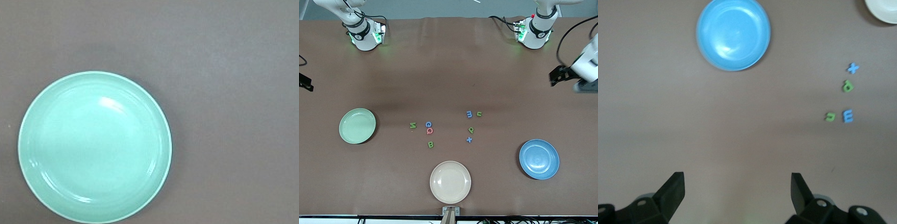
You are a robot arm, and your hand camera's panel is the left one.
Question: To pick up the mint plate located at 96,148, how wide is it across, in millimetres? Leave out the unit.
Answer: 199

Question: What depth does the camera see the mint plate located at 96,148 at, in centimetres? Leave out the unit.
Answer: 54.0

